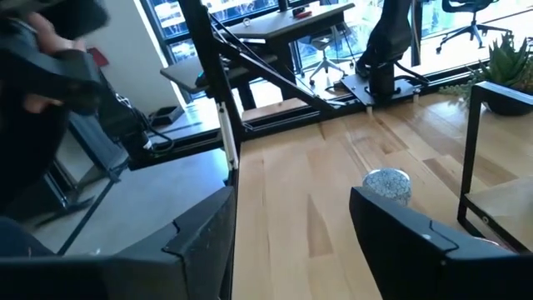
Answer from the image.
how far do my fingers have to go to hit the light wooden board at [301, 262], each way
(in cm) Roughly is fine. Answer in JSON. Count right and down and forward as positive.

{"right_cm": 3, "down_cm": 20, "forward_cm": 17}

